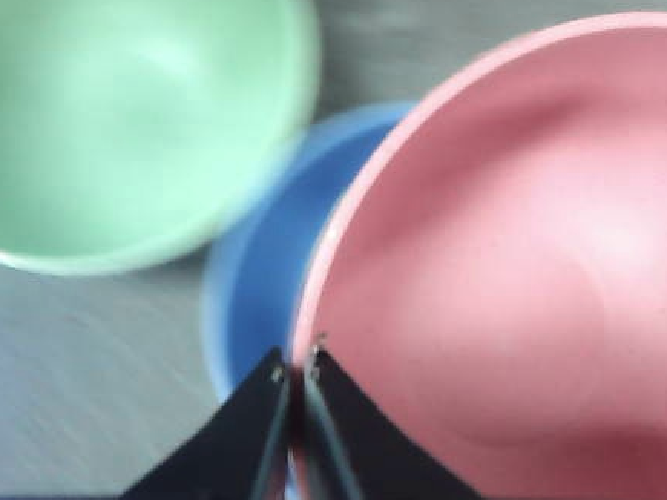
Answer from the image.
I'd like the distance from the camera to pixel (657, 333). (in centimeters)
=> 17.6
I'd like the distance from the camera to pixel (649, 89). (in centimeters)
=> 15.0
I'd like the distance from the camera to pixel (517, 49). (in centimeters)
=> 12.7
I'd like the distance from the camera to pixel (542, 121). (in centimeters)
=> 15.7
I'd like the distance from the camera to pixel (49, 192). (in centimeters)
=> 27.5
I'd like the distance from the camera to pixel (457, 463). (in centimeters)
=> 16.7
